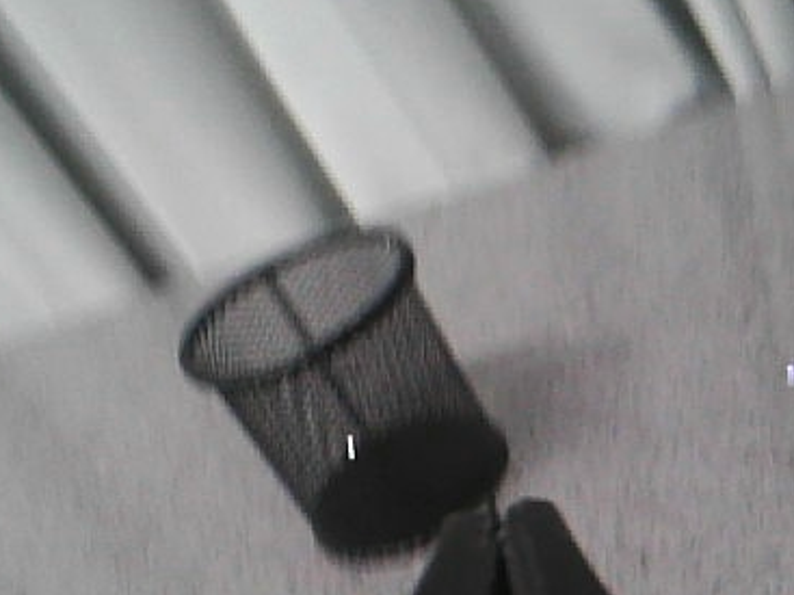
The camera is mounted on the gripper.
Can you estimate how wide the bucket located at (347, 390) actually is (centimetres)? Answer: 7 centimetres
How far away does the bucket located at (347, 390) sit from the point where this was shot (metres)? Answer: 0.34 metres
